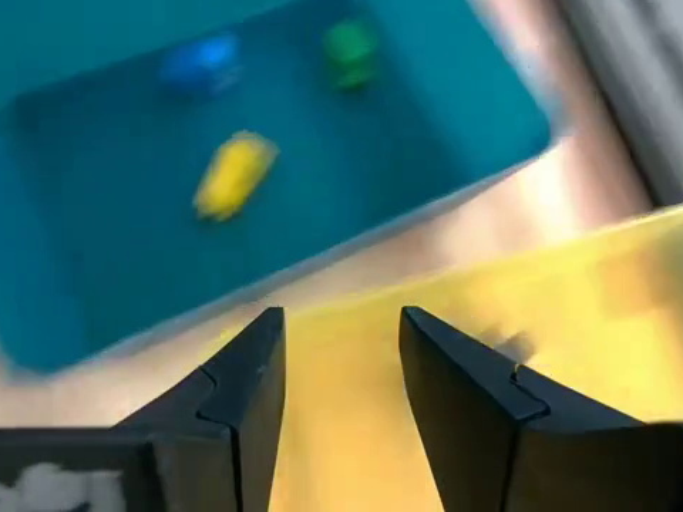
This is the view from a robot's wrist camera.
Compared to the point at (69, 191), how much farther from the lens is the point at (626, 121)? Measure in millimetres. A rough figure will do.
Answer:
roughly 57 mm
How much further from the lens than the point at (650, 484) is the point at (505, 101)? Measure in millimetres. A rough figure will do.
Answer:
roughly 193 mm
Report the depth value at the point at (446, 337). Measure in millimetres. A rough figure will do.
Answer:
roughly 88 mm
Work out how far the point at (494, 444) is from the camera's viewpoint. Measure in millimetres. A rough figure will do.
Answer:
roughly 66 mm
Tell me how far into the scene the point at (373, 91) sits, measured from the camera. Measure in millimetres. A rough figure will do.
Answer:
roughly 285 mm
